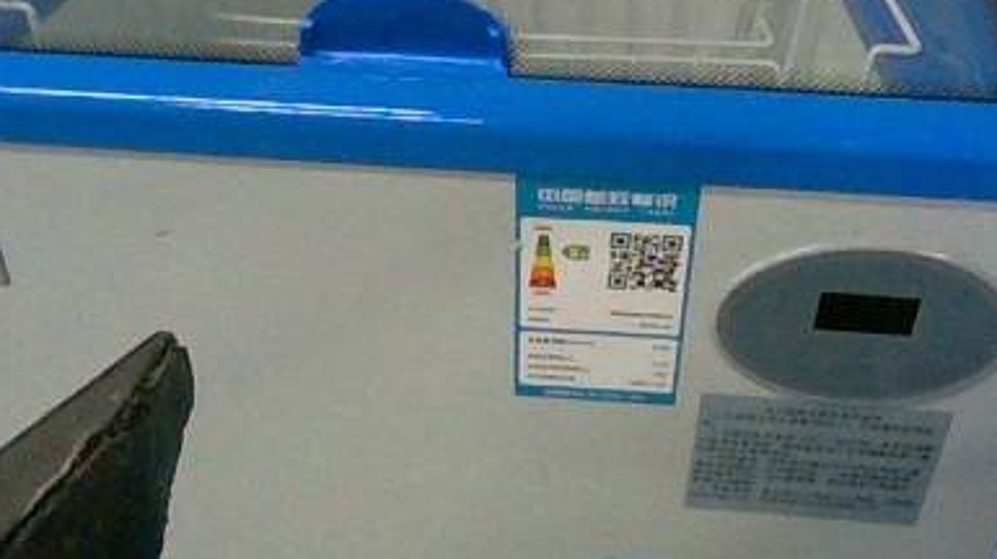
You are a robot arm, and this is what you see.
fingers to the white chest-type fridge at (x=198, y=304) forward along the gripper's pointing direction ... 0.25 m
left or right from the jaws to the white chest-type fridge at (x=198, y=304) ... left
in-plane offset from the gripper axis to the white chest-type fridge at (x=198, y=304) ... 0.13 m to the left, then 0.18 m down
